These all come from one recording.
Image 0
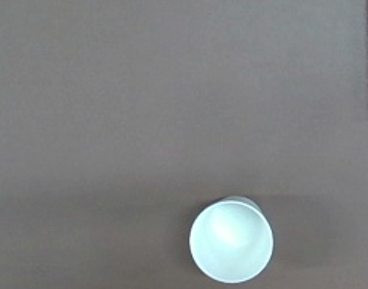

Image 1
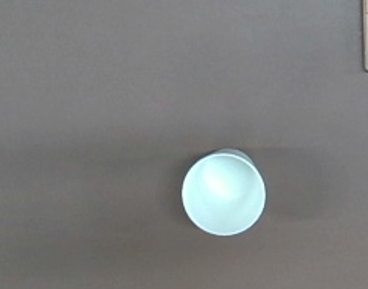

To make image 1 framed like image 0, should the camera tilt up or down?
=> Up.
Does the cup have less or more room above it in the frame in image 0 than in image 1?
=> More.
